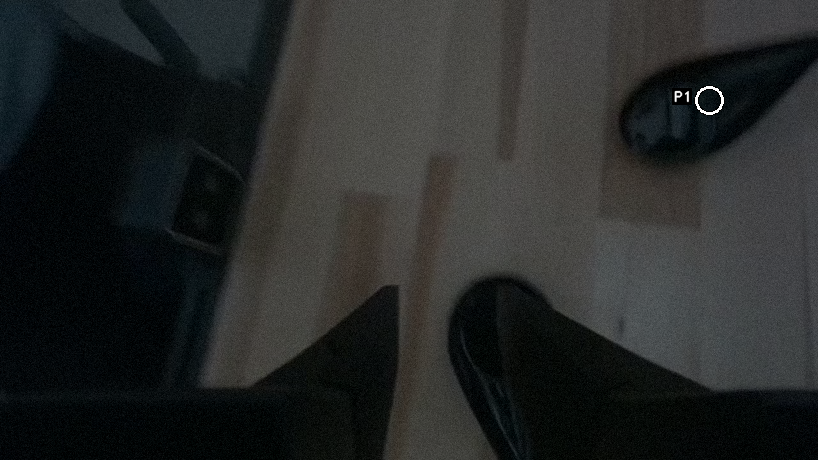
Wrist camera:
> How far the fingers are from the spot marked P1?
0.180 meters.
